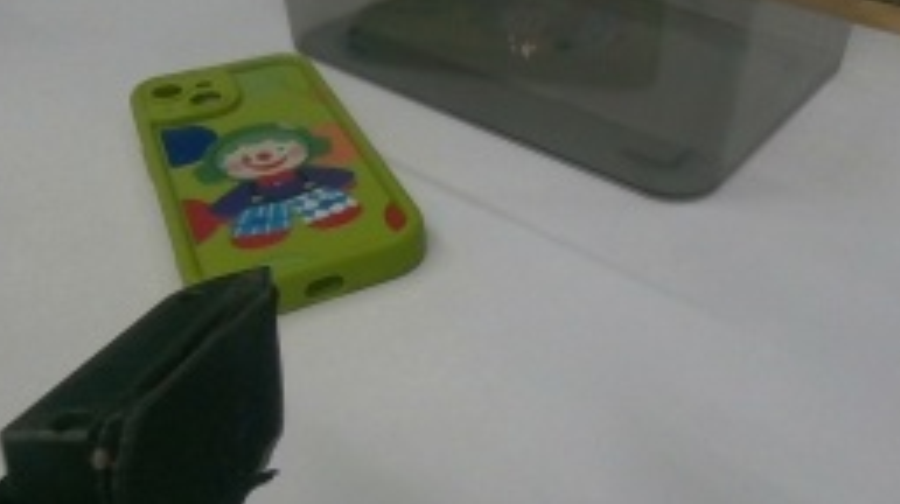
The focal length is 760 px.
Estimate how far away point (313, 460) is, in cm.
19.2
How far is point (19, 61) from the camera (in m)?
0.361
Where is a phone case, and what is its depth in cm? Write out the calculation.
Location: (281, 194)
Edge pixels: (162, 212), (372, 147)
Size in pixels = √((372 − 162)² + (212 − 147)²) = 220 px
Physical size ≈ 7.5 cm
Depth = focal length × physical size ÷ size in pixels = 760 × 7.5 ÷ 220 = 25.9 cm
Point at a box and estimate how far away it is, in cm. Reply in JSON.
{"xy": [541, 1], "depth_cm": 26.0}
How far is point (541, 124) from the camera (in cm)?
29.1
